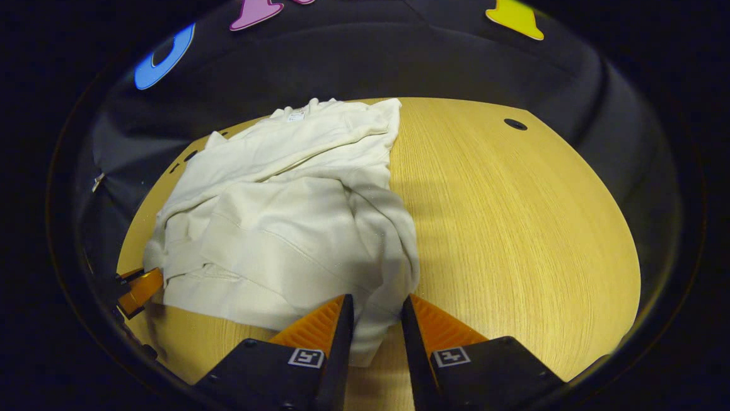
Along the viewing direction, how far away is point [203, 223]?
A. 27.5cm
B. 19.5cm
B
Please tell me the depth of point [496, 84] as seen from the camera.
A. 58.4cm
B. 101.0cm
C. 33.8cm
C
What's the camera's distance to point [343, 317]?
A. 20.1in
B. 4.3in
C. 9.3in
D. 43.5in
B
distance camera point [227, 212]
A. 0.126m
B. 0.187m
B
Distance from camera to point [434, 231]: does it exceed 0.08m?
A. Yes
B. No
A
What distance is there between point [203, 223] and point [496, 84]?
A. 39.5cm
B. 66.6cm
B
